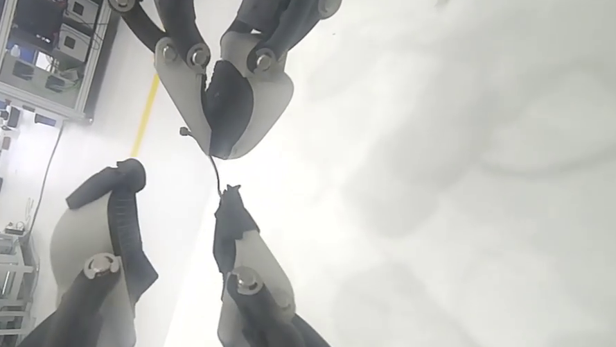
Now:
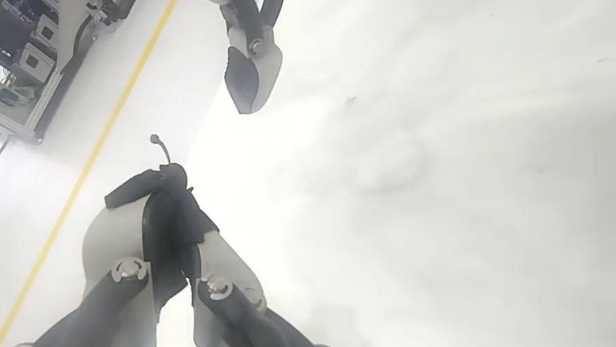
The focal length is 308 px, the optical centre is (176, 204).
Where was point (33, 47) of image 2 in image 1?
[68, 27]
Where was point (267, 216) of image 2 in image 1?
[334, 171]
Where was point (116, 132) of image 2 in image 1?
[160, 99]
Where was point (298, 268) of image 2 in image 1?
[379, 229]
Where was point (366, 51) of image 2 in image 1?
out of view
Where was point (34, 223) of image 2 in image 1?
hidden
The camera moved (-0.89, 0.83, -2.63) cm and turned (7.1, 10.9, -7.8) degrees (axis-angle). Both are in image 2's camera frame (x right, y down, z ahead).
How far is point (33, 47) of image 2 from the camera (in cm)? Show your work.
Match in image 1: (68, 27)
Lens distortion: small
With the camera's turn undone = (68, 27) rotated by (-7.1, -10.9, 7.8) degrees = (31, 46)
Disparity in x = 31 - 33 = -2 px, too small to triangulate
Depth ≈ 280.6 cm
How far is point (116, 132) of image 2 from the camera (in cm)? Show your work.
Match in image 1: (160, 99)
Lens distortion: small
With the camera's turn undone = (160, 99) rotated by (-7.1, -10.9, 7.8) degrees = (114, 133)
Disparity in x = 114 - 116 = -2 px, too small to triangulate
Depth ≈ 208.6 cm
